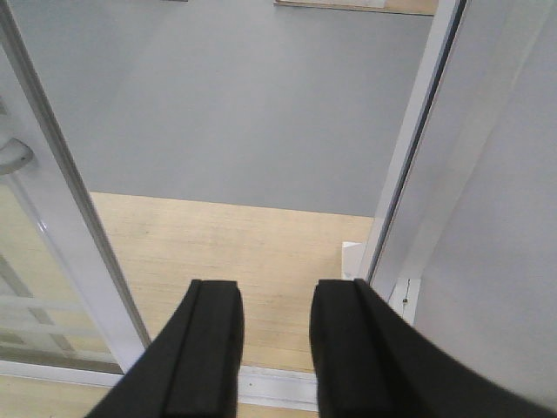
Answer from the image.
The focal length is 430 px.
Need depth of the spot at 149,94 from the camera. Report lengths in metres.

The spot at 149,94 sits about 1.835 metres away.

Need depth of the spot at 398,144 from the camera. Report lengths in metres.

The spot at 398,144 sits about 0.510 metres away.

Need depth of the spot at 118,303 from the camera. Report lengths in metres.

The spot at 118,303 sits about 0.772 metres away.

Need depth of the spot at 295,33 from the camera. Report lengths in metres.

The spot at 295,33 sits about 2.189 metres away.

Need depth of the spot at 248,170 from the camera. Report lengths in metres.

The spot at 248,170 sits about 1.539 metres away.

